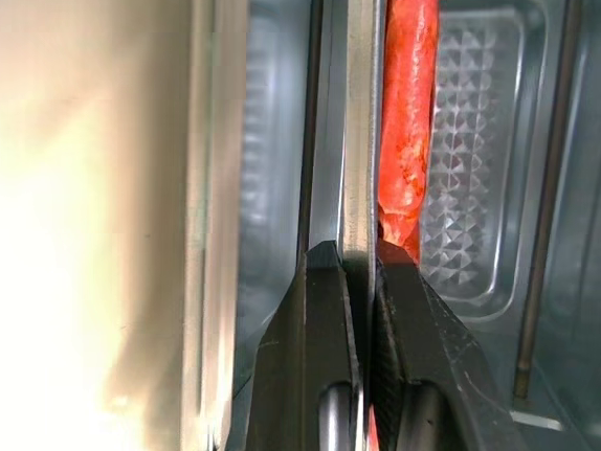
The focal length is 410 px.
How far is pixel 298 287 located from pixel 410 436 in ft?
0.095

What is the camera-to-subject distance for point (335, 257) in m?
0.080

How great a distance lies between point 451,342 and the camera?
2.50 inches

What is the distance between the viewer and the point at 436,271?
0.351m

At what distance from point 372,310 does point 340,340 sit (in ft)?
0.042

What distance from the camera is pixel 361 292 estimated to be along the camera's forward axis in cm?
7.4

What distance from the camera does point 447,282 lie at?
1.129ft

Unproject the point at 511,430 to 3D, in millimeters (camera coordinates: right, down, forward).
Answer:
(28, 27, 53)

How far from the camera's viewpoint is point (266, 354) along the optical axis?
63mm

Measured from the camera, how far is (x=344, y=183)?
0.076 m

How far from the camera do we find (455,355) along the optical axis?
2.42 inches

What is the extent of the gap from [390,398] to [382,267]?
23 mm

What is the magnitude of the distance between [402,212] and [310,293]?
4.2 cm

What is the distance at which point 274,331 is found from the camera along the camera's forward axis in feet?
0.218

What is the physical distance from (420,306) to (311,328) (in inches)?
0.75

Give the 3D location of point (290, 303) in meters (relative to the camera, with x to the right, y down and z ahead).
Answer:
(-0.002, 0.013, 0.070)

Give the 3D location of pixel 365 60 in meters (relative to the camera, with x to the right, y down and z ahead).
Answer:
(0.012, -0.030, 0.073)
